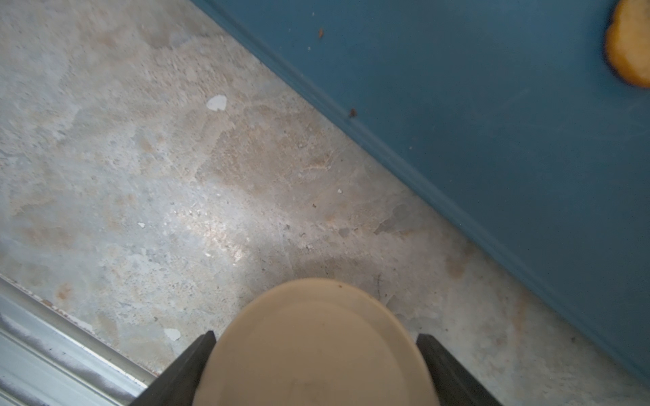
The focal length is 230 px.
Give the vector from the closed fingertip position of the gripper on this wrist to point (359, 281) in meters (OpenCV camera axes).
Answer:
(0.022, -0.019, 0.020)

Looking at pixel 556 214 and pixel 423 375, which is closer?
pixel 423 375

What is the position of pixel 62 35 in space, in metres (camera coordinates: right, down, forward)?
(-0.112, -0.075, 0.102)

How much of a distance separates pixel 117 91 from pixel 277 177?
0.267 ft

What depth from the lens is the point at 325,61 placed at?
3.92 inches

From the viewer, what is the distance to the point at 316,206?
0.111 metres

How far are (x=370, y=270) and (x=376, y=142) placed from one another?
0.058m

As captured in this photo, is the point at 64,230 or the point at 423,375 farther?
the point at 64,230

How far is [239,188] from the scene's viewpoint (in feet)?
0.360

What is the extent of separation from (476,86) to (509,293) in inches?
3.78

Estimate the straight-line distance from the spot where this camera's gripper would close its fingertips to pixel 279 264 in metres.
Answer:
0.038

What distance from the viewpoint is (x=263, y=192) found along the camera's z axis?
0.361 feet

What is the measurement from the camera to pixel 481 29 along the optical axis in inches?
3.84

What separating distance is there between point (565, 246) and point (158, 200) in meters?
0.198

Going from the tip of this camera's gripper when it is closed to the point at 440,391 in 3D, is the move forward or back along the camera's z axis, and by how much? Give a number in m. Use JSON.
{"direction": "back", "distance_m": 0.019}

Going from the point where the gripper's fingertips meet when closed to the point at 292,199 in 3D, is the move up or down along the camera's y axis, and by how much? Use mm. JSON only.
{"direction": "up", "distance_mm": 58}

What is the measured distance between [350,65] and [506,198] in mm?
92

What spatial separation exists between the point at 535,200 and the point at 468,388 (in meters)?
0.090

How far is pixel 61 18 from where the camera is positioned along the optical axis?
101 millimetres

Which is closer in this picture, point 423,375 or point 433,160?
point 423,375

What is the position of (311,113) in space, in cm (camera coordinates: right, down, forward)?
(-0.1, -4.4, 10.5)

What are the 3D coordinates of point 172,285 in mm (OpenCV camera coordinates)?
(-72, 33, 116)

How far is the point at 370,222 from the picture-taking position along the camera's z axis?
4.40 inches

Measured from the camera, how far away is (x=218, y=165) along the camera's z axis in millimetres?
108

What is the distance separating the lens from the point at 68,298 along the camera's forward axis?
0.117m
